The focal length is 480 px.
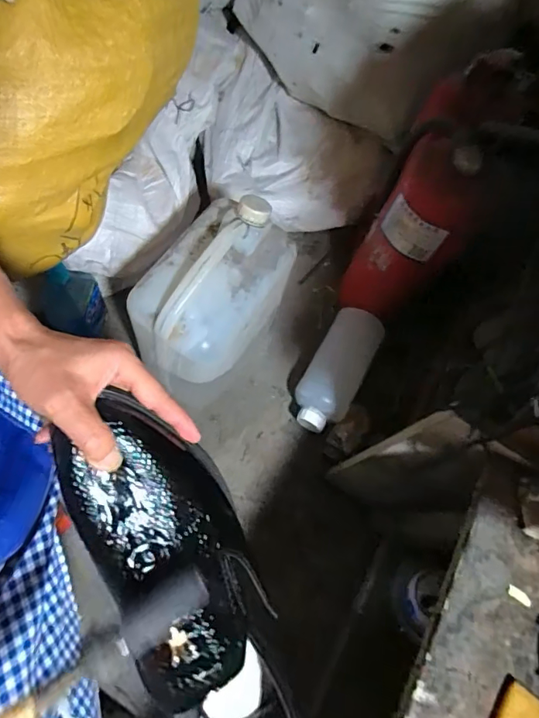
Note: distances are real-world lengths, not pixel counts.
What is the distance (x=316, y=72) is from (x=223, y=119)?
185mm

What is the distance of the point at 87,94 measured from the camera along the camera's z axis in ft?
1.487

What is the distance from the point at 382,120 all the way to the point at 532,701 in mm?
780

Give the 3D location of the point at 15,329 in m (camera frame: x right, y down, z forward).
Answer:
(-0.162, -0.020, 0.286)

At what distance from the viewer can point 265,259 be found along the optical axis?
2.051 feet

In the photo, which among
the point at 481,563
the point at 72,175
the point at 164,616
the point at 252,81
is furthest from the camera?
the point at 252,81

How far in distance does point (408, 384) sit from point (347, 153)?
427 millimetres

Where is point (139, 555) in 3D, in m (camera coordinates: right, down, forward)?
(-0.079, 0.113, 0.295)

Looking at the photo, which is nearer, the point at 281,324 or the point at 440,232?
the point at 440,232

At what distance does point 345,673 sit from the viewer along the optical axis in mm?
973

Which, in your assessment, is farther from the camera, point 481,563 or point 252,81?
point 252,81

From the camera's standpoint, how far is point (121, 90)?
1.556ft

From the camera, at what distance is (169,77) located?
0.536m

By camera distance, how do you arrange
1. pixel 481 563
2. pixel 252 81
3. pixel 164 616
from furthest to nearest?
pixel 252 81 → pixel 481 563 → pixel 164 616

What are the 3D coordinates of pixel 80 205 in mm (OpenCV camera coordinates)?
(-231, -189, 536)

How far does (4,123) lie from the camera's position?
0.424m

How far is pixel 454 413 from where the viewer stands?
1.549ft

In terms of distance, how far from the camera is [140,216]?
727 millimetres

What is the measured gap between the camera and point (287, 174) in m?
0.843

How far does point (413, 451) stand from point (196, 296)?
30.3 centimetres

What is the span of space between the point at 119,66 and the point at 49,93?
0.268 feet

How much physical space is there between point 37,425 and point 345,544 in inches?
20.50

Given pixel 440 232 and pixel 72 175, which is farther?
pixel 440 232
